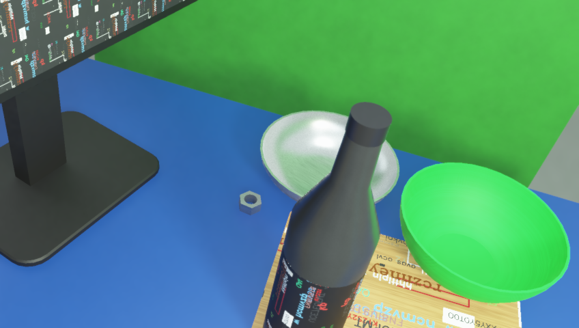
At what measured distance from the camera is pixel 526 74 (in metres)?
1.007

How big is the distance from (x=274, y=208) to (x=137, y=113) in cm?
25.0

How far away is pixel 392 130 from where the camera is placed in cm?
114.5

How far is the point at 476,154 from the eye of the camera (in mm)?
1132

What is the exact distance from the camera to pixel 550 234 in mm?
724

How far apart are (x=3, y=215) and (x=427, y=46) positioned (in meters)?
0.704

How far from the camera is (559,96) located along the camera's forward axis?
1017mm

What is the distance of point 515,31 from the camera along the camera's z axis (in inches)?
38.01

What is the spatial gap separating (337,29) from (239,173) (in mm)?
381

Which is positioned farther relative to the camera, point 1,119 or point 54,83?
point 1,119

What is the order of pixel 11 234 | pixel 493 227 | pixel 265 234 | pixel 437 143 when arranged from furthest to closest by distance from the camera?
pixel 437 143
pixel 493 227
pixel 265 234
pixel 11 234

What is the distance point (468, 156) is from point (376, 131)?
2.555ft

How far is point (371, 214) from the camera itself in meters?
0.471

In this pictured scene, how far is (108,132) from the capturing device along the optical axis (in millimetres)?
793

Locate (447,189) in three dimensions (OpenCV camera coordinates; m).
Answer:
(0.205, 0.033, 0.779)

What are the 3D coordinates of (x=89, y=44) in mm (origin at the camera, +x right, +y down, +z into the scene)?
(-220, -131, 661)

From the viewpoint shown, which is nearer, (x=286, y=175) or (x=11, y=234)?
(x=11, y=234)
